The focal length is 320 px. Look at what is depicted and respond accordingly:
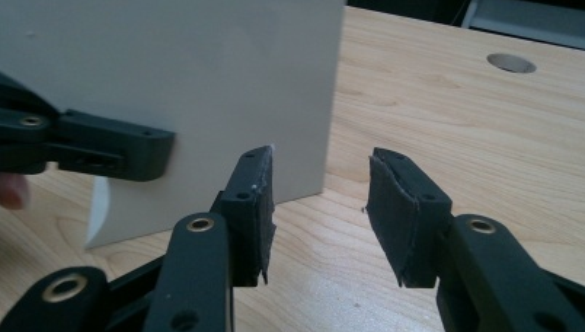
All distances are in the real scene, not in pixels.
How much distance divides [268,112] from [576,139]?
0.831ft

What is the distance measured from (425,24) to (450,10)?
1318mm

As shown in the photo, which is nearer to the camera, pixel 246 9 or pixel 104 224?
pixel 246 9

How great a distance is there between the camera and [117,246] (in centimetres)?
17.0

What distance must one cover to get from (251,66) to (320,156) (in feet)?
0.22

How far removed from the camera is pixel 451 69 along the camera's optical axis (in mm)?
330

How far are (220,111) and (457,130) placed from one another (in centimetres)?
19.5

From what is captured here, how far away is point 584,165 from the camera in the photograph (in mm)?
223

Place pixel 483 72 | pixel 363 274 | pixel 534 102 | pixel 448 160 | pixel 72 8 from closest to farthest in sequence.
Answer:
1. pixel 72 8
2. pixel 363 274
3. pixel 448 160
4. pixel 534 102
5. pixel 483 72

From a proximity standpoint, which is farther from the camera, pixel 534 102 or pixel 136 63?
pixel 534 102

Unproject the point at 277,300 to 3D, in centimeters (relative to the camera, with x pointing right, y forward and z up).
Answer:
(-0.7, 15.1, -6.4)

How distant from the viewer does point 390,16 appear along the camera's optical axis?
1.454 feet

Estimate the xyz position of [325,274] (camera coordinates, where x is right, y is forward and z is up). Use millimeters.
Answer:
(17, 161, -55)

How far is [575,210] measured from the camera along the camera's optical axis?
193mm

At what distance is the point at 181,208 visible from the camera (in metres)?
0.17

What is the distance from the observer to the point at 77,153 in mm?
121

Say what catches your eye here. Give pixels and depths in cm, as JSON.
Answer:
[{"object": "panel", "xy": [191, 76], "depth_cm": 13.6}]

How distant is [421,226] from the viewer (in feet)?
0.24
